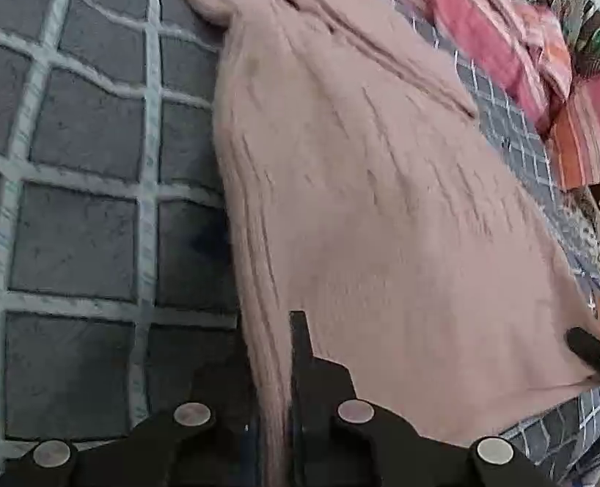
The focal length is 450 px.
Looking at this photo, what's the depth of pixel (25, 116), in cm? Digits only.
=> 11.1
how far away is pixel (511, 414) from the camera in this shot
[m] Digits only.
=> 0.225
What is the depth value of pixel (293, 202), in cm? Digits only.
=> 15.5
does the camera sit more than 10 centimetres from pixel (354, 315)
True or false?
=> True.
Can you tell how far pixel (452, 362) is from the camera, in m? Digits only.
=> 0.195
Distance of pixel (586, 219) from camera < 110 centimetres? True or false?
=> True.
